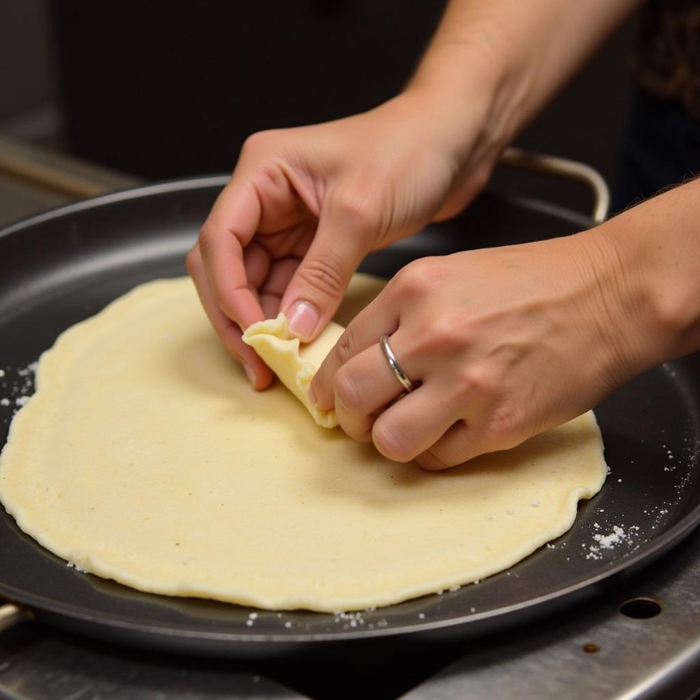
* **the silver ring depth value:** 0.45 metres
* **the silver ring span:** 0.02 metres
